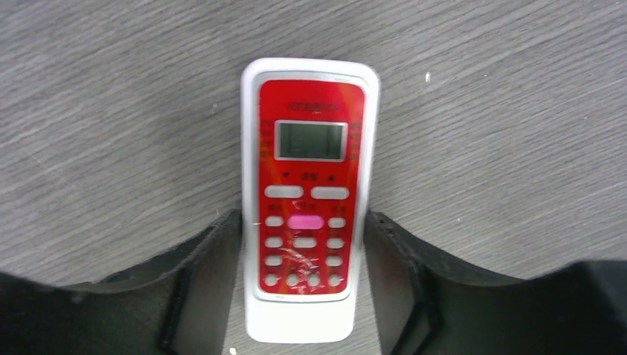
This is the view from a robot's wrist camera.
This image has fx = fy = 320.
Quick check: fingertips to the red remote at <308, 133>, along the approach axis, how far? 0.3 in
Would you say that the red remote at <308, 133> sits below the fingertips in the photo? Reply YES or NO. NO
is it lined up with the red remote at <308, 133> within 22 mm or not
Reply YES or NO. NO
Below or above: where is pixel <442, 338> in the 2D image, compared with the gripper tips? below
